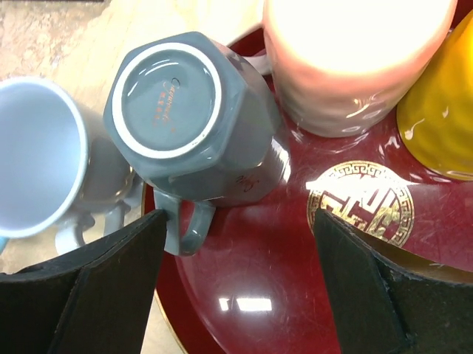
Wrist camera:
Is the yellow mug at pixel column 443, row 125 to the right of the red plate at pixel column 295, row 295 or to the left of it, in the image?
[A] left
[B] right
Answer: B
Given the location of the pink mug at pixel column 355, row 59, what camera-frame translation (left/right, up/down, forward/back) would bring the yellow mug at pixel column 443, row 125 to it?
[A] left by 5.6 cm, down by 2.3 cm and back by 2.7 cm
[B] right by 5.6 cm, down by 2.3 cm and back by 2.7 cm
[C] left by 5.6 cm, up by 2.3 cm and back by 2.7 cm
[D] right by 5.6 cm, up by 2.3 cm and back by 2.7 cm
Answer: C
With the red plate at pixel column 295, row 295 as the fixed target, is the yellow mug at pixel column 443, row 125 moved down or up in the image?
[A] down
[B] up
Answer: A
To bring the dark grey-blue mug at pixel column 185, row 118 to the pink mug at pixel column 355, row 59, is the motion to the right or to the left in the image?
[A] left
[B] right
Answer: B
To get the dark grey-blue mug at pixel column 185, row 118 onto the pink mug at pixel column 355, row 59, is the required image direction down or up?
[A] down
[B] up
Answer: B
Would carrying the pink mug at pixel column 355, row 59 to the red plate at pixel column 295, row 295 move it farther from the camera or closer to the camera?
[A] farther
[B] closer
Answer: A
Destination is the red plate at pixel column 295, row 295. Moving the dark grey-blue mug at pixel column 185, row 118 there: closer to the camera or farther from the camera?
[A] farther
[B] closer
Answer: A
